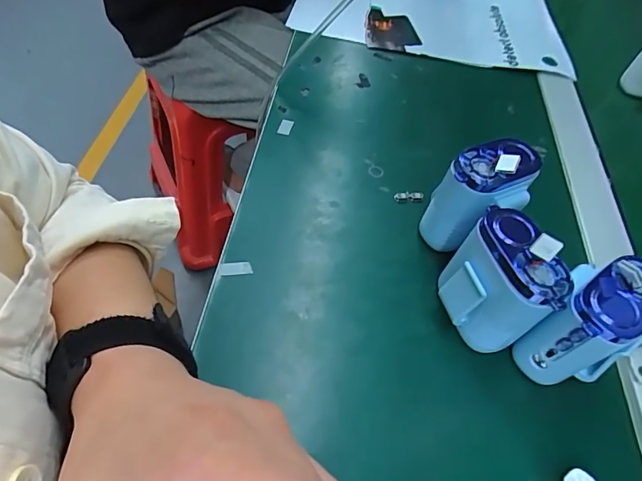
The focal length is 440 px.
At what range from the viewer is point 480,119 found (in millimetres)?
471

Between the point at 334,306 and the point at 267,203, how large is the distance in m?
0.109

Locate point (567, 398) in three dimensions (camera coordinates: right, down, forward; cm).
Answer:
(16.4, 10.6, 30.5)

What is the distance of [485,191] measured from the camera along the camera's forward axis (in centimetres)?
30.7

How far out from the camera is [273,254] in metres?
0.341

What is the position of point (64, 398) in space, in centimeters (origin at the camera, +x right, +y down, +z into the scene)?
(-10.9, 6.7, 18.1)

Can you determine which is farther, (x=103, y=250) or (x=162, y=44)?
(x=162, y=44)

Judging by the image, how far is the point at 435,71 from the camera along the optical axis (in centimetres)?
51.4

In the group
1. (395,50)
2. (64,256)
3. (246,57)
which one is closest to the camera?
(64,256)

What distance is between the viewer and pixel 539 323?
0.284 metres

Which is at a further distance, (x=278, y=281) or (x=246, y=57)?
(x=246, y=57)

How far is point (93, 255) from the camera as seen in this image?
0.257 meters

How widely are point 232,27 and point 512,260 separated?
24.47 inches

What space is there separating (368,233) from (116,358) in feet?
0.760

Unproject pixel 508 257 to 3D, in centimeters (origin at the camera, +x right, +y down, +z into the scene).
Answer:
(11.1, 1.0, 27.1)

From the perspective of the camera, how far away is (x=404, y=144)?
43.0 cm

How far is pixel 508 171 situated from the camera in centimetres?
30.3

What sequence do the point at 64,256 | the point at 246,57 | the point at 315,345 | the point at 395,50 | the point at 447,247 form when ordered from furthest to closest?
the point at 246,57
the point at 395,50
the point at 447,247
the point at 315,345
the point at 64,256

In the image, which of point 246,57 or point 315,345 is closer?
point 315,345

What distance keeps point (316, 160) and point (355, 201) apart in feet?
0.205

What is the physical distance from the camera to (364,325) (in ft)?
1.042

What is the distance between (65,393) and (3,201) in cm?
9.8

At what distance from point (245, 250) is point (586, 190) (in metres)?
0.354
